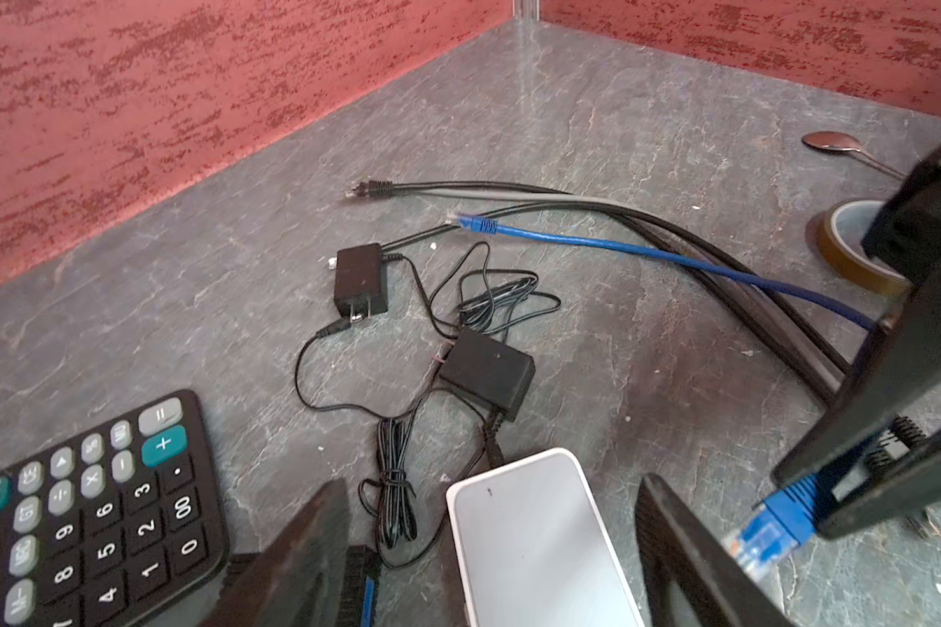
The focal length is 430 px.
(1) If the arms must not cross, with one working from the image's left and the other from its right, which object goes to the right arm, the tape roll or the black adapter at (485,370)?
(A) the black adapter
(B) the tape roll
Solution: (B) the tape roll
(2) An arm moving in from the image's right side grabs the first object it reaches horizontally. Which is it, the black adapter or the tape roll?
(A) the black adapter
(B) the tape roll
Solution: (B) the tape roll
